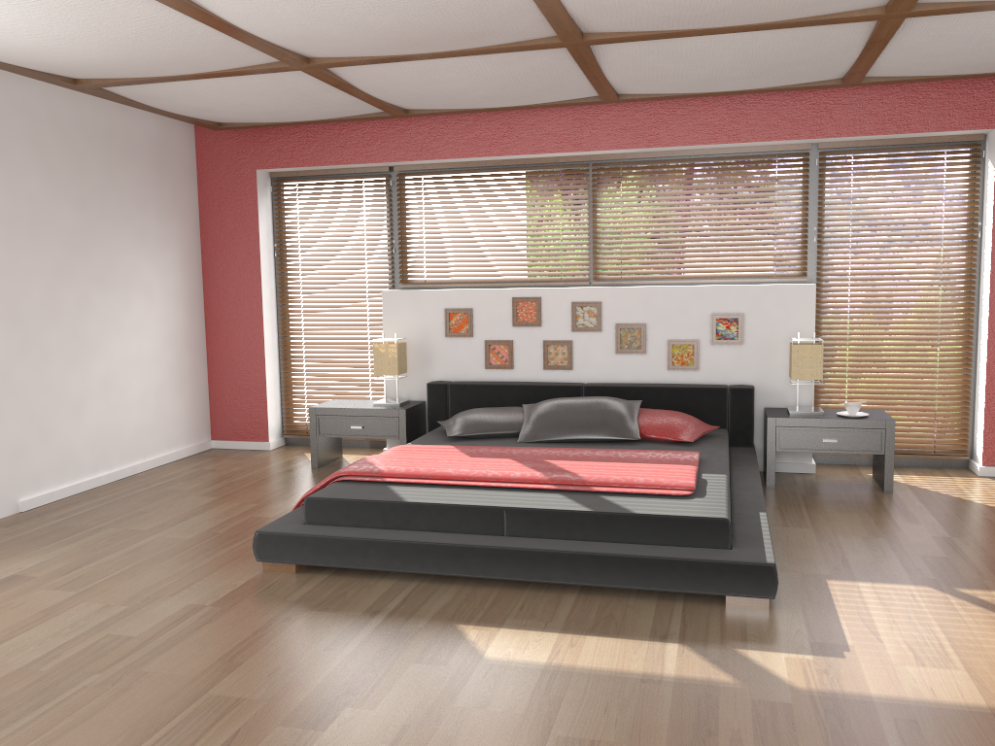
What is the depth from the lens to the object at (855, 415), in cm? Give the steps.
Edge pixels: (836, 413), (868, 414)
True size parallel to the image plane ≈ 19.0 cm
Apparent size = √((868 − 836)² + (414 − 413)²) = 32 px
Focal length ≈ 860 px
Distance = focal length × true size ÷ apparent size = 860 × 19.0 ÷ 32 = 510.6 cm
